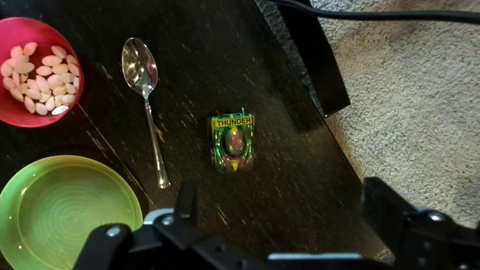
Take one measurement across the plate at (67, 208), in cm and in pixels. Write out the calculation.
Real size: about 18.1 cm
Edges: (5, 259), (114, 170)
Size in the image = sqrt((114 - 5)^2 + (259 - 170)^2) = 141 px
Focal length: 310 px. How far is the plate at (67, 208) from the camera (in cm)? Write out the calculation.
Depth = focal length * real size / size in the image = 310 * 18.1 / 141 = 39.8 cm
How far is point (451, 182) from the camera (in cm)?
89.7
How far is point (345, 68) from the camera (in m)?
0.835
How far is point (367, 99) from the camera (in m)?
0.847
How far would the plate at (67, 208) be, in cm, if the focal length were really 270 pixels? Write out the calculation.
Depth = focal length * real size / size in the image = 270 * 18.1 / 141 = 34.7 cm
